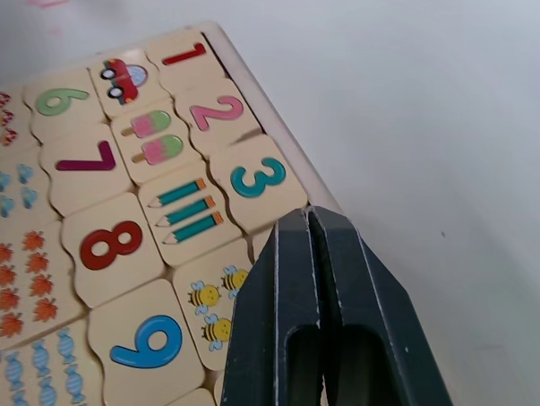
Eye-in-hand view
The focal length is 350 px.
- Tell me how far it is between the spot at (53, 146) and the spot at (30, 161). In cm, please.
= 1.0
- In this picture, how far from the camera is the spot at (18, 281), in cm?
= 11.5
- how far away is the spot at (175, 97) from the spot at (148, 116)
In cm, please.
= 1.5
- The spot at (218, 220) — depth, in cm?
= 12.5
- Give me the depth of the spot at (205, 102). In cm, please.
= 14.8
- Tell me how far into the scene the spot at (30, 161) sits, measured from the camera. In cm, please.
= 13.5
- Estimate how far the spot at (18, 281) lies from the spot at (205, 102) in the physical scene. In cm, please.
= 9.4
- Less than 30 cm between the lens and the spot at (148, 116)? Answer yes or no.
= Yes
